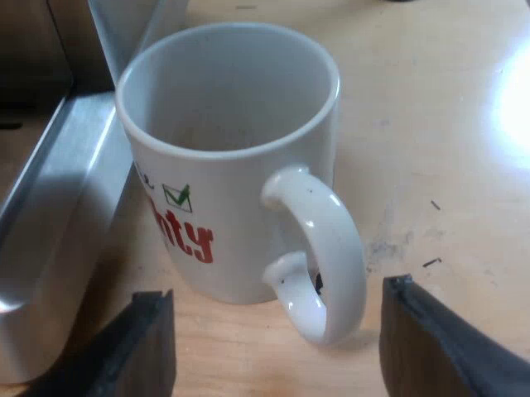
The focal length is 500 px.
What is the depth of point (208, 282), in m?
0.222
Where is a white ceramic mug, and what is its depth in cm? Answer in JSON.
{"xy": [227, 107], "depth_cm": 23.6}
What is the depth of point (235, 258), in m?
0.204
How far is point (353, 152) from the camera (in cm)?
29.7
